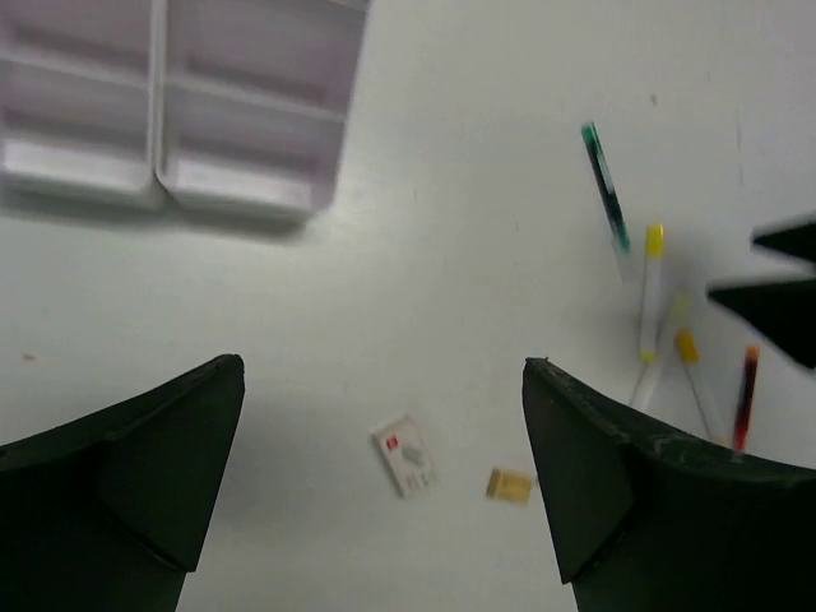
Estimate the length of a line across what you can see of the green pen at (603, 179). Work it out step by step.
Real size ~ 11.8 cm
Opposite edges: (586, 124), (626, 253)
Size in the image = sqrt((626 - 586)**2 + (253 - 124)**2) = 135 px
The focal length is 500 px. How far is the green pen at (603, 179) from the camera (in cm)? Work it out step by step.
Depth = focal length * real size / size in the image = 500 * 11.8 / 135 = 43.7 cm
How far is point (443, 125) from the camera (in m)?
0.386
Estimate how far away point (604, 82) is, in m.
0.434
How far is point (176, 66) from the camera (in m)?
0.304
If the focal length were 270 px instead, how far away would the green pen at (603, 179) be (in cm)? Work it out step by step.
Depth = focal length * real size / size in the image = 270 * 11.8 / 135 = 23.6 cm
